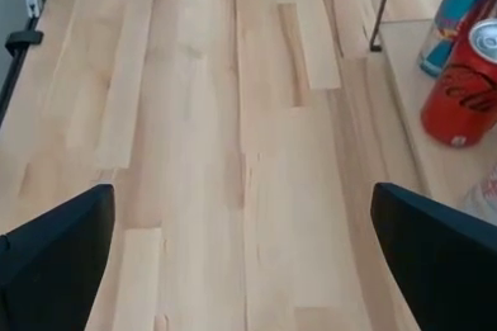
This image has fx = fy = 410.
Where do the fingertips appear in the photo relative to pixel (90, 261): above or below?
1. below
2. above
2

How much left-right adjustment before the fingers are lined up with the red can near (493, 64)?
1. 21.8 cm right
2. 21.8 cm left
1

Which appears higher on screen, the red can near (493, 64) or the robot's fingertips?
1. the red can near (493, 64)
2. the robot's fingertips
1

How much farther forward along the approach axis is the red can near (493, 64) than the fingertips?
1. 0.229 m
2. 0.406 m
1

